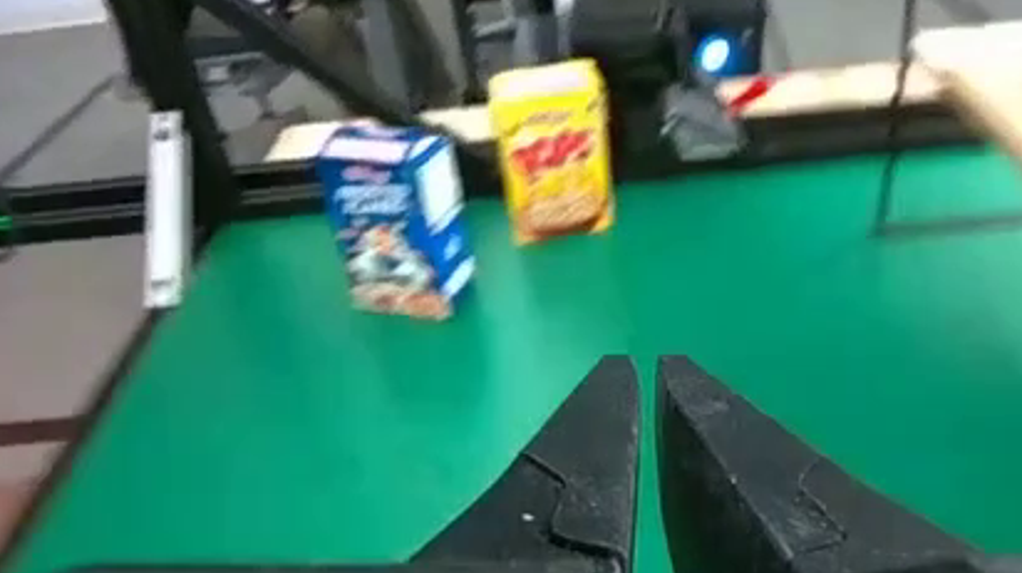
Not the length, the width: how wide is the blue cereal box @ (385, 167)? [mm] Answer in JSON.
Answer: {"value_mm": 86}
Report the depth value at the yellow cereal box @ (546, 100). [mm] Answer in JSON.
Answer: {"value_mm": 552}
Whats the length of the blue cereal box @ (385, 167)
[mm] Answer in JSON.
Answer: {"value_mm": 131}
